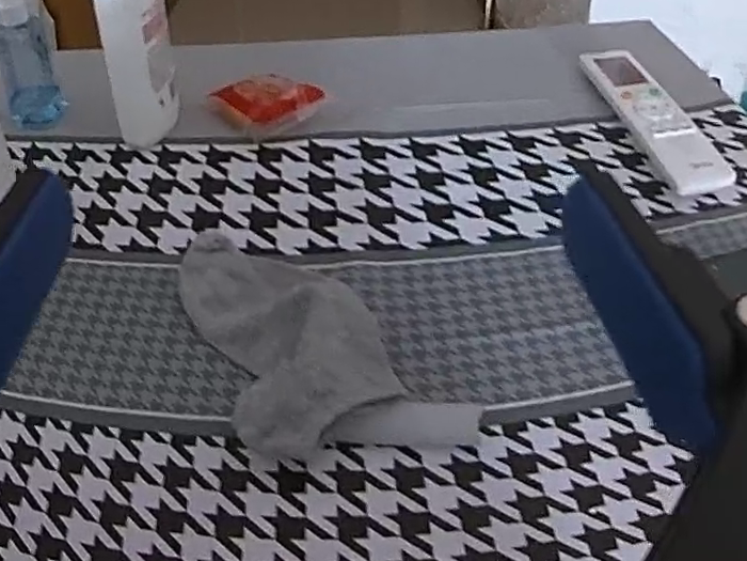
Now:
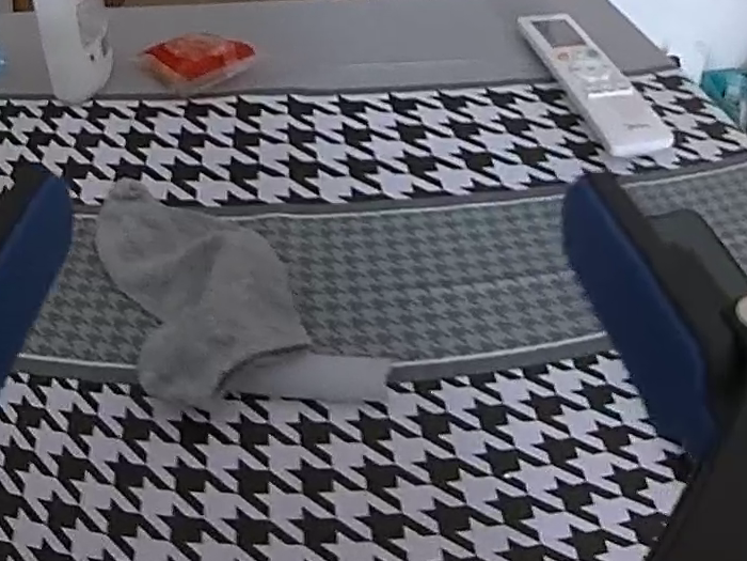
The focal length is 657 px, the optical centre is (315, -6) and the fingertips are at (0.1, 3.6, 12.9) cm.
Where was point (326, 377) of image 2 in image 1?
[419, 424]
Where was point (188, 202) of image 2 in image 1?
[268, 250]
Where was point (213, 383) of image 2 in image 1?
[314, 435]
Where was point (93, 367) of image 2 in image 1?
[185, 420]
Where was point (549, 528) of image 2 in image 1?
[632, 558]
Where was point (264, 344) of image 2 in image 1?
[361, 395]
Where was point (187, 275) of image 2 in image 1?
[277, 326]
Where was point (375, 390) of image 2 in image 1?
[467, 435]
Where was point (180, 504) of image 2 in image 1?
[282, 552]
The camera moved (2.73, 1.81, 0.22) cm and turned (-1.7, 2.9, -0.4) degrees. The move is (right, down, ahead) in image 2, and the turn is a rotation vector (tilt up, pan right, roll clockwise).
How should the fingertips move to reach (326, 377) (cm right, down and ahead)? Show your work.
Match in image 1: (419, 424)
Lens distortion: too large to triangulate
Depth ≈ 23.9 cm
Right of the camera ≈ 0.4 cm
Down from the camera ≈ 15.9 cm
From the fingertips = (right, down, depth) − fingertips = (0.4, 15.9, 23.9) − (0.1, 3.6, 12.9) = (0.3, 12.3, 11.0) cm
Between the fingers? no
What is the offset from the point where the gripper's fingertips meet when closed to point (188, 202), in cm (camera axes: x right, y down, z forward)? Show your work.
Match in image 1: (268, 250)
Lens distortion: too large to triangulate
Depth ≈ 36.0 cm
Right of the camera ≈ -7.3 cm
Down from the camera ≈ 12.0 cm
From the fingertips = (right, down, depth) − fingertips = (-7.3, 12.0, 36.0) − (0.1, 3.6, 12.9) = (-7.4, 8.4, 23.1) cm
Between the fingers? no
